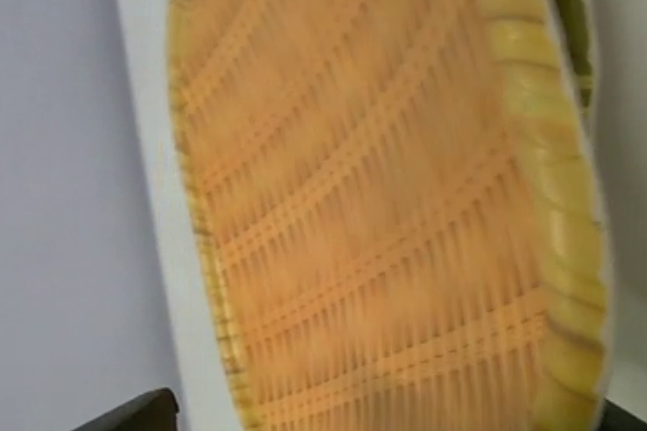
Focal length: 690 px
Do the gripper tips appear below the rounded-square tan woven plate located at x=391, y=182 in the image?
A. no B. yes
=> B. yes
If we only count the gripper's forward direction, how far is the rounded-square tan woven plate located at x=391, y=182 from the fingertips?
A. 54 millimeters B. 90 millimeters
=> A. 54 millimeters
